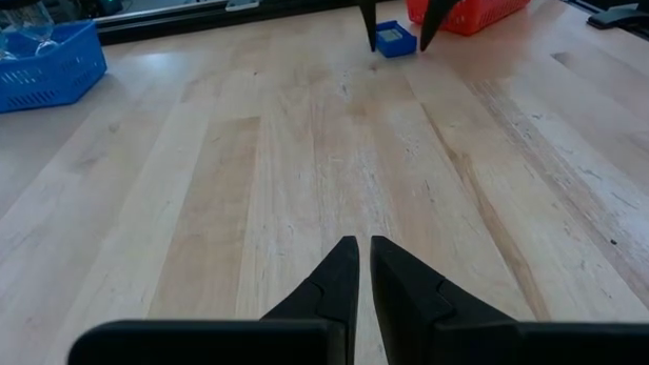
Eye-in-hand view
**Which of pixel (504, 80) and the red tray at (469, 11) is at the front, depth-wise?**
pixel (504, 80)

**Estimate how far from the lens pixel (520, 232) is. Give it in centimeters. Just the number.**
18.2

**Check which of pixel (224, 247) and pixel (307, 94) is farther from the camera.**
pixel (307, 94)

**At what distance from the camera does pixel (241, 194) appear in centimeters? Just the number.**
23.6

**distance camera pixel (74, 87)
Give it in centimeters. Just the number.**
38.4

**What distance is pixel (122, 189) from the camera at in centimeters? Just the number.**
25.8

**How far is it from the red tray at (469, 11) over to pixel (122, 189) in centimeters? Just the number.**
37.6

